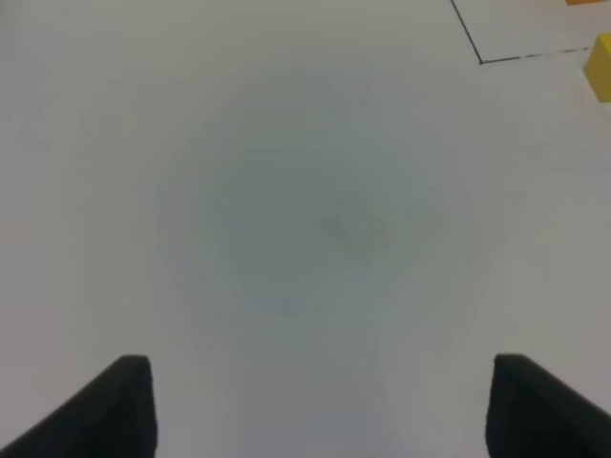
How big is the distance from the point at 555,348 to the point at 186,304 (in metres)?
0.241

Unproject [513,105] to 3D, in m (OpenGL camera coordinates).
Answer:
(0.173, 0.100, -0.486)

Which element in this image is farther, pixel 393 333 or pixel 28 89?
pixel 28 89

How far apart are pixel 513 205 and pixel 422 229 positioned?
70 mm

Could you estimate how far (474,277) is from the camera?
398 millimetres

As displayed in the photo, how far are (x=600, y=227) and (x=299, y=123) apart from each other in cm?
24.3

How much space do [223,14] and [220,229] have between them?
0.849 ft

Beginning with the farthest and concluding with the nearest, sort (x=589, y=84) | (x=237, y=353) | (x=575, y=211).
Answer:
(x=589, y=84) → (x=575, y=211) → (x=237, y=353)

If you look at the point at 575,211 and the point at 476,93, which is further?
the point at 476,93

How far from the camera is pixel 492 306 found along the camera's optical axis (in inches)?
15.16

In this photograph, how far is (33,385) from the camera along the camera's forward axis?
0.371 meters

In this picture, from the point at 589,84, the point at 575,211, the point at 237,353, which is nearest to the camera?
the point at 237,353

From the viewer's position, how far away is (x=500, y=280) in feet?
1.300

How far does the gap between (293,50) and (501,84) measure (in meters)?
0.189

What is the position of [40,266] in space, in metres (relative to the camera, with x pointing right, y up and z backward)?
(-0.190, -0.030, -0.423)

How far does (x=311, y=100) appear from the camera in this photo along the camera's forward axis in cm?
50.3

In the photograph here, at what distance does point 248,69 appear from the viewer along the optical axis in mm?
532

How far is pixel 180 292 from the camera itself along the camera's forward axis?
15.90 inches

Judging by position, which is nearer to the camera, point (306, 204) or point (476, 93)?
point (306, 204)

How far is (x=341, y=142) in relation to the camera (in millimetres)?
474

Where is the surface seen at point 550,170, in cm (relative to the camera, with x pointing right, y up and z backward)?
(18.7, 4.2, -44.6)

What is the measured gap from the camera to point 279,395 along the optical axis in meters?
0.359
